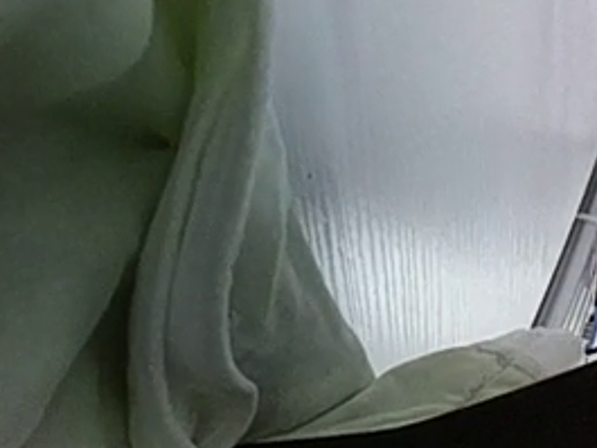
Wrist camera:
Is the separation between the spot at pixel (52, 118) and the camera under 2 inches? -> no
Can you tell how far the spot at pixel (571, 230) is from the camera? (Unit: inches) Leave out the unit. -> 18.4
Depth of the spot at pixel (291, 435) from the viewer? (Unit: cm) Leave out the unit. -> 14.0
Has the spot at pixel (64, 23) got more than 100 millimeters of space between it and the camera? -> no
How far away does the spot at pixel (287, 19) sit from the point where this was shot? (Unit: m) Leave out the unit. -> 0.131
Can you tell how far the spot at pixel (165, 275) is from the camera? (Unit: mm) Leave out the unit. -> 97
